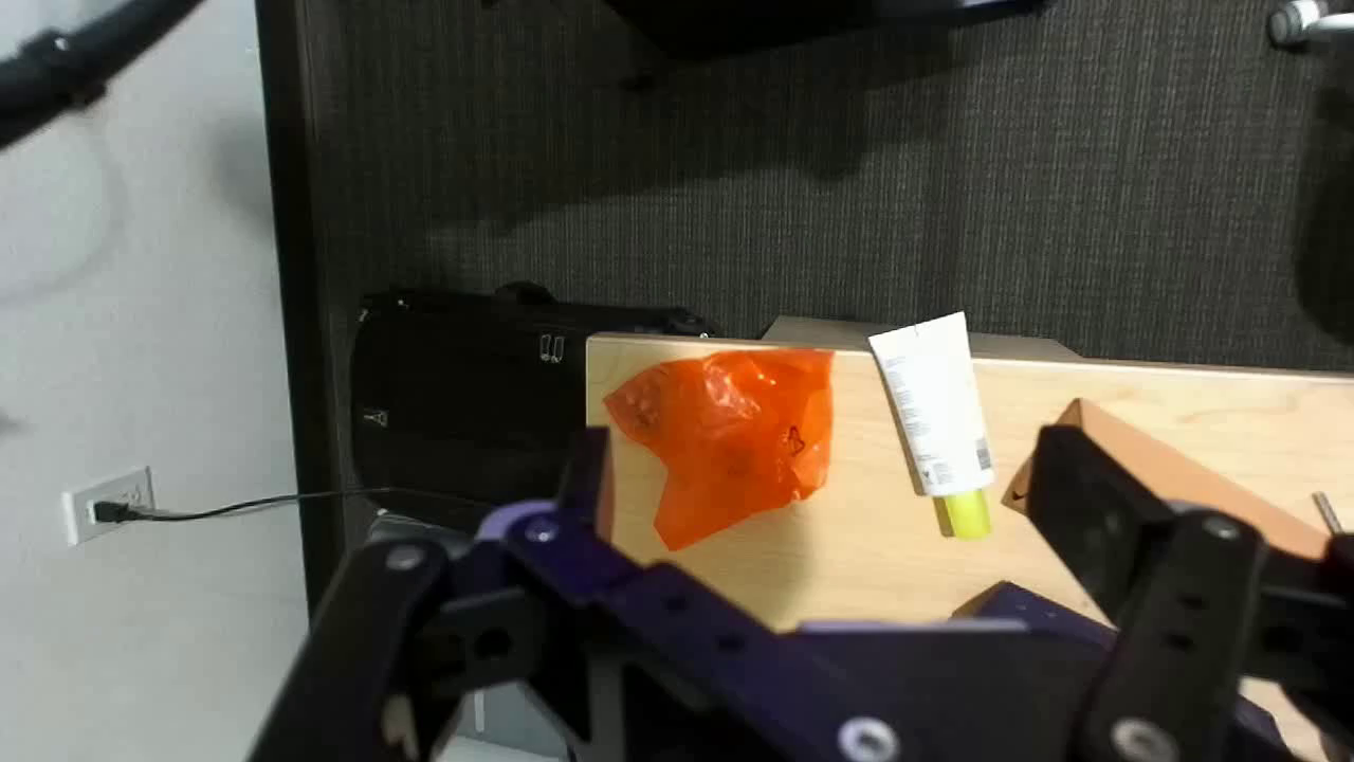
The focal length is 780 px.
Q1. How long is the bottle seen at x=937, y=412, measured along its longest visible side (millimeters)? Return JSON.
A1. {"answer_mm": 126}

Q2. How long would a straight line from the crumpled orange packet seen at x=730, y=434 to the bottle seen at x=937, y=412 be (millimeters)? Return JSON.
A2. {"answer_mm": 119}

